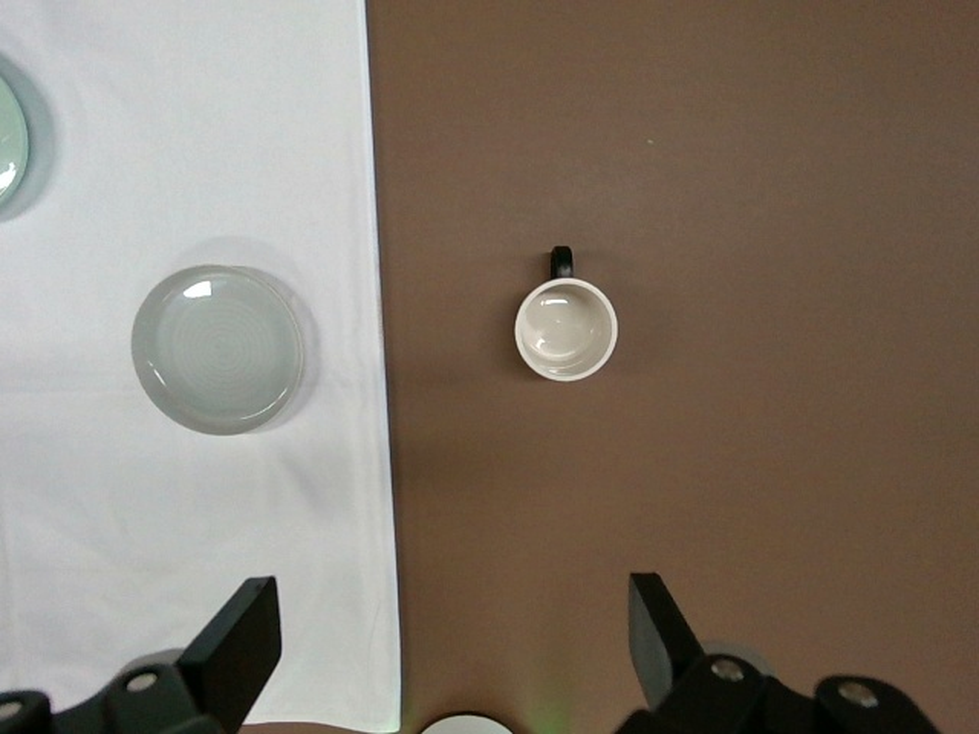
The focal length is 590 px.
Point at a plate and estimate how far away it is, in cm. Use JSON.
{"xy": [216, 332], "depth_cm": 63.3}
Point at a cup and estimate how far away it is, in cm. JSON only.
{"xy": [566, 329], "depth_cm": 62.7}
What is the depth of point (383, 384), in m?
0.65
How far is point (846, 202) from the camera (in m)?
0.60
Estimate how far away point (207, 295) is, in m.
0.63
